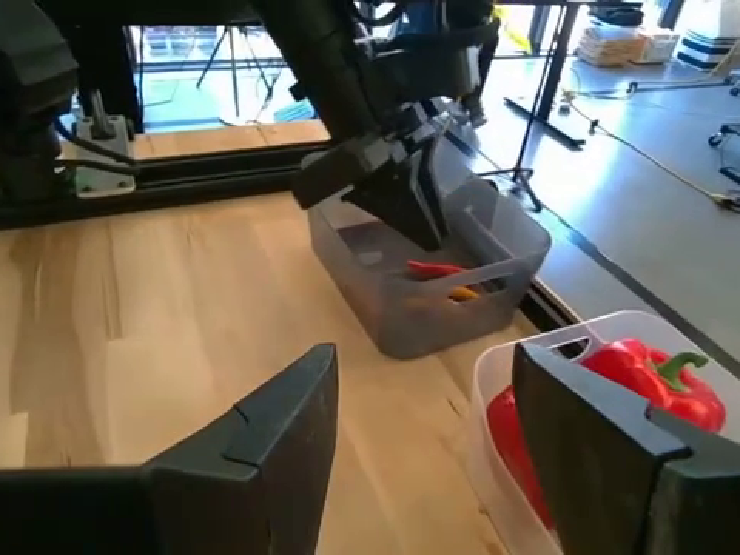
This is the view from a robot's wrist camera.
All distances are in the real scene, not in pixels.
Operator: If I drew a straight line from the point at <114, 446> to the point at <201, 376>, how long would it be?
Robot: They're about 7cm apart.
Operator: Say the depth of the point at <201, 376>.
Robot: It's roughly 34cm from the lens.
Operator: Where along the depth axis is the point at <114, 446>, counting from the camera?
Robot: Estimated at 30cm.
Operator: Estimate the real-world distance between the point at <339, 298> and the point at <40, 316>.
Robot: Approximately 22cm.
